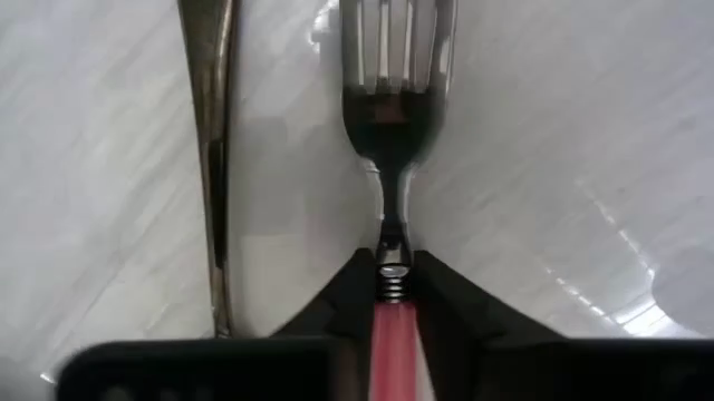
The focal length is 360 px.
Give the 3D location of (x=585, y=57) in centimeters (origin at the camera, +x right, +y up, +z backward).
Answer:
(5.9, 3.9, -9.4)

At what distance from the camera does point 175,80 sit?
0.324 feet

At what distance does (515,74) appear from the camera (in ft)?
0.316

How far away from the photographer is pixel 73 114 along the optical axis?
0.107 m

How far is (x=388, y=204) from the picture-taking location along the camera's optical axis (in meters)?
0.103

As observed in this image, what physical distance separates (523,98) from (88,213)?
138 millimetres

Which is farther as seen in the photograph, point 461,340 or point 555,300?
point 555,300

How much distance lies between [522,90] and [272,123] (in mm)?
69

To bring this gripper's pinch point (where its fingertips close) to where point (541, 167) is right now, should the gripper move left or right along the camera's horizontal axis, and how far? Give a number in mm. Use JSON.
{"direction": "right", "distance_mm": 41}

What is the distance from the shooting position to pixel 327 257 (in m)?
0.116

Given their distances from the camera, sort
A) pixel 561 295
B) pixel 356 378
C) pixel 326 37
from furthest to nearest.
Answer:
pixel 561 295 > pixel 326 37 > pixel 356 378

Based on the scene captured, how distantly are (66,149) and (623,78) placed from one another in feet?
0.528

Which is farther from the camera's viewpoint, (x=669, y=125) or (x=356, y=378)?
(x=669, y=125)

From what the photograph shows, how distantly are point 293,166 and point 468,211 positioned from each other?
5.3 cm

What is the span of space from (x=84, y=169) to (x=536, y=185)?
137mm

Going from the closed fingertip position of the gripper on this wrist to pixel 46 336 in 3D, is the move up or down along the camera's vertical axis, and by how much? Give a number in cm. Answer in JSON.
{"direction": "down", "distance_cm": 3.2}

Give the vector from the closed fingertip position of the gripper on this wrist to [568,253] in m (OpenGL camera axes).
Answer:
(0.054, 0.004, -0.001)

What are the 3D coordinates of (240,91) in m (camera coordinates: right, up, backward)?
(-0.033, 0.031, -0.099)

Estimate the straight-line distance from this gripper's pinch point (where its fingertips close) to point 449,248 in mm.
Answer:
19

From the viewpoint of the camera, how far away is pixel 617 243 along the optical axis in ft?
0.356

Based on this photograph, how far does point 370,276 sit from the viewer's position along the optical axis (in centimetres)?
8.6

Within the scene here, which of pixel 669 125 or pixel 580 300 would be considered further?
pixel 580 300

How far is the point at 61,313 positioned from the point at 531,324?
15.8 cm

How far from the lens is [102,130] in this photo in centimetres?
10.7

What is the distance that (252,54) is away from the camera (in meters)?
0.095

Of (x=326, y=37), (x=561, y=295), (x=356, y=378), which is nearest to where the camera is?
(x=356, y=378)

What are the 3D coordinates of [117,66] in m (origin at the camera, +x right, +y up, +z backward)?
(-0.068, 0.039, -0.100)
